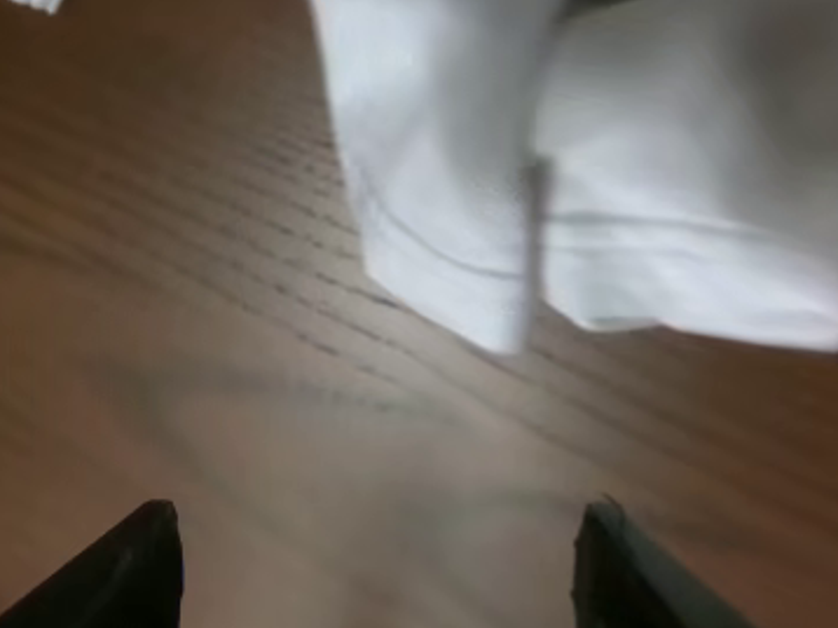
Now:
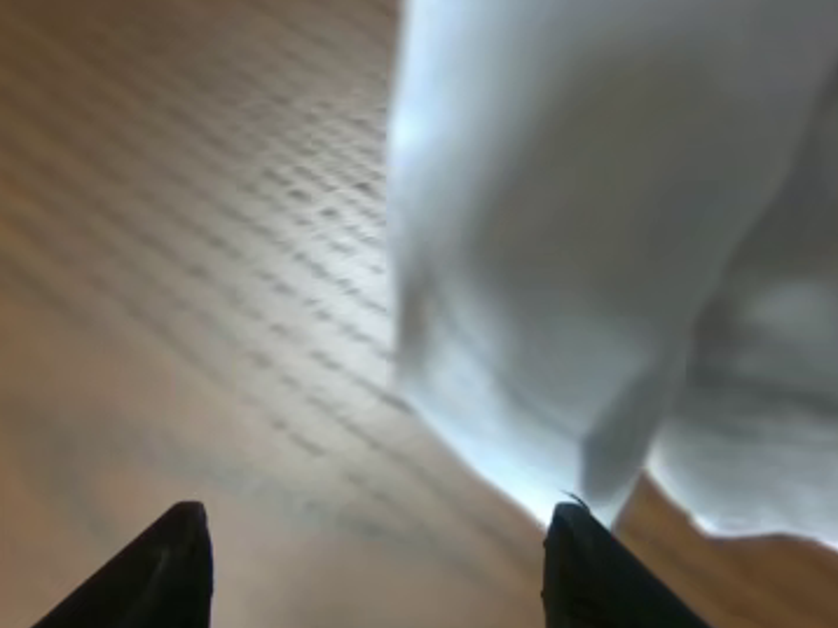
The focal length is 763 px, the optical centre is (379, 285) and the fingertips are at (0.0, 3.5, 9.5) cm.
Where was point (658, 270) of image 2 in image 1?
[486, 151]
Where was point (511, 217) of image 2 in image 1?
[398, 136]
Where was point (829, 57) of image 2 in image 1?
[554, 4]
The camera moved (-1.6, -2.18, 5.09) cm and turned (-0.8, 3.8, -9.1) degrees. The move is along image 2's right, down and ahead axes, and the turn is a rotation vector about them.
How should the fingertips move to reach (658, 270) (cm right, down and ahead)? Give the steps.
Match in image 1: (486, 151)
Lens distortion: small
Without the rotation = (486, 151) rotated by (0.8, -3.8, 9.1) degrees = (456, 156)
Disparity in x = 456 - 658 = -202 px
Pixels from centre = 456 - 379 = 77 px
Depth = (focal length * move right - pixels from centre * move ahead) / disparity = (763 * (-1.6) - 77 * 5.09) / (-202) = (-1220.8 - 391.93) / (-202) = -1612.73 / (-202) = 8.0 cm
Right of the camera = (x - centre x) * depth / focal length = (658 - 379) * 8.0 / 763 = 2.9 cm
Down from the camera = (y - centre y) * depth / focal length = (270 - 285) * 8.0 / 763 = -0.2 cm
From the fingertips = (right, down, depth) - fingertips = (2.9, -0.2, 8.0) - (0.0, 3.5, 9.5) = (2.9, -3.7, -1.5) cm
Is that point where the fingertips would close? no
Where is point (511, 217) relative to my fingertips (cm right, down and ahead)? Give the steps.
Match in image 1: (398, 136)
Lens distortion: small
Without the rotation = (398, 136) rotated by (0.8, -3.8, 9.1) degrees = (372, 126)
Disparity in x = 372 - 511 = -139 px
Pixels from centre = 372 - 379 = -7 px
Depth = (focal length * move right - pixels from centre * move ahead) / disparity = (763 * (-1.6) - (-7) * 5.09) / (-139) = (-1220.8 - (-35.63)) / (-139) = -1185.17 / (-139) = 8.5 cm
Right of the camera = (x - centre x) * depth / focal length = (511 - 379) * 8.5 / 763 = 1.5 cm
Down from the camera = (y - centre y) * depth / focal length = (217 - 285) * 8.5 / 763 = -0.8 cm
From the fingertips = (right, down, depth) - fingertips = (1.5, -0.8, 8.5) - (0.0, 3.5, 9.5) = (1.5, -4.3, -1.0) cm
Is that point where the fingertips would close? no
